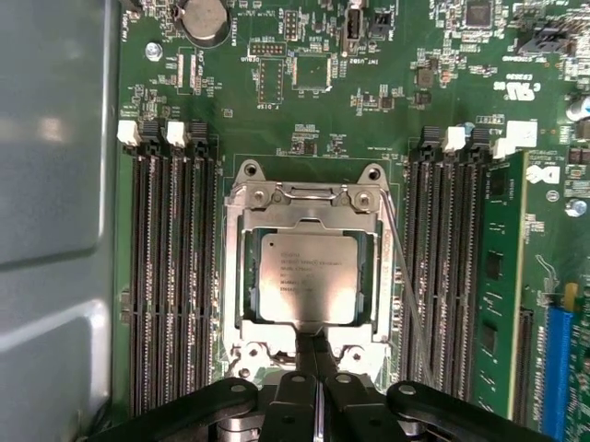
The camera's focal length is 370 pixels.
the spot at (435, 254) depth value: 6.6 inches
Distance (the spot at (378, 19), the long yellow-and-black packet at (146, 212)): Not in frame
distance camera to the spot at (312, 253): 6.4 inches
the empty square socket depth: Can't see any empty square socket
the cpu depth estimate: 6.4 inches
